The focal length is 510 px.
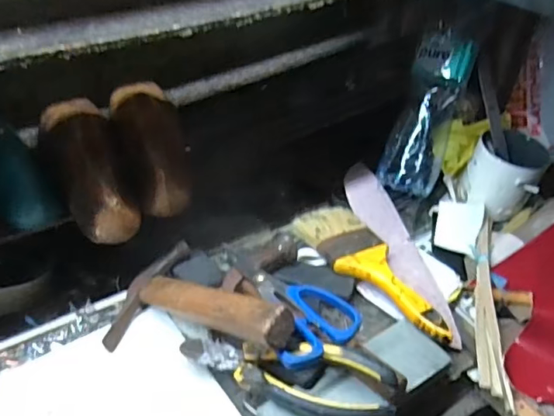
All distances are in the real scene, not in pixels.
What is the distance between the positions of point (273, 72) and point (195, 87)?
0.367ft

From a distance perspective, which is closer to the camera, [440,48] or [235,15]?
[235,15]

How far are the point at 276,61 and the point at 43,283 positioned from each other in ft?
1.384

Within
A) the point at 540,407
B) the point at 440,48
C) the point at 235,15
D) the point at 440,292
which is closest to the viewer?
the point at 235,15

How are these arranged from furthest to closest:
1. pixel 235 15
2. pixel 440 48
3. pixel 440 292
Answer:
pixel 440 48 → pixel 440 292 → pixel 235 15

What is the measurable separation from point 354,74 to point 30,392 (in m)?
0.554

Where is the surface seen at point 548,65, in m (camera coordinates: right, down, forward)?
(0.341, -0.179, 0.634)

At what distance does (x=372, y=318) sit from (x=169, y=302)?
217 millimetres

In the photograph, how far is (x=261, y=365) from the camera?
43.3cm

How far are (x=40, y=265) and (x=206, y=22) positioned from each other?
0.336 m

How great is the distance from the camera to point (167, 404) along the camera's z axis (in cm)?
44.0

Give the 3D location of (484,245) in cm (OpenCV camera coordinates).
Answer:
(24.9, 4.5, 60.7)

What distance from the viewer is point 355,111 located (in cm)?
69.6

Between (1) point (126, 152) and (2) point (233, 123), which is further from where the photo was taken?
(2) point (233, 123)

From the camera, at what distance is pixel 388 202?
65.1 cm

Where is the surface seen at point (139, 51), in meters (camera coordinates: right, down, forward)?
(-0.185, -0.210, 0.680)

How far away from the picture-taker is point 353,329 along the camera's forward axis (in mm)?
426

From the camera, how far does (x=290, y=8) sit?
411mm

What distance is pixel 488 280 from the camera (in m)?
0.553

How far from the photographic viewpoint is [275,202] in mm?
681

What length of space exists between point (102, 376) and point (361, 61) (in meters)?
0.534

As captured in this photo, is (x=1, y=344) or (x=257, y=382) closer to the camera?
(x=257, y=382)

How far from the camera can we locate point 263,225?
2.189 ft
